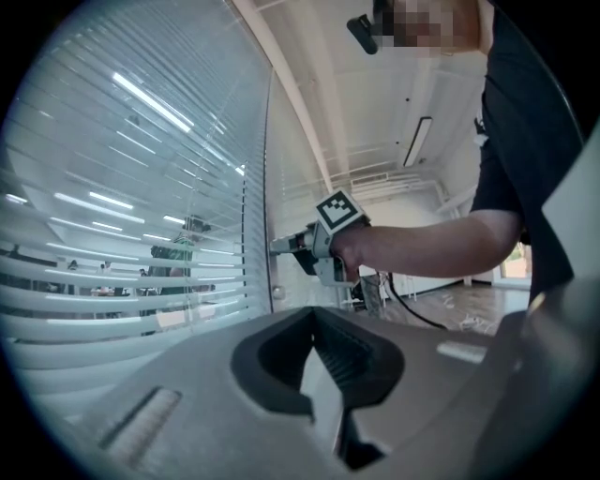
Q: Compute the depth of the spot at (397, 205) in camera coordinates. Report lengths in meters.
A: Maybe 2.93 meters.
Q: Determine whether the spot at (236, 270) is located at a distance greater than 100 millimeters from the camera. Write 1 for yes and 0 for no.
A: 1
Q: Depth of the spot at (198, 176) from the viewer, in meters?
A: About 0.19 meters.
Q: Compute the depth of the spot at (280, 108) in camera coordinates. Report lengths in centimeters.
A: The camera is 63 centimeters from the spot at (280, 108).
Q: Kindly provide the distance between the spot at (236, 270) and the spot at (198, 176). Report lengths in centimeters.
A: About 17 centimeters, straight-line.
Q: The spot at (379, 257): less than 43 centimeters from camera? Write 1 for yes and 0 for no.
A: 1
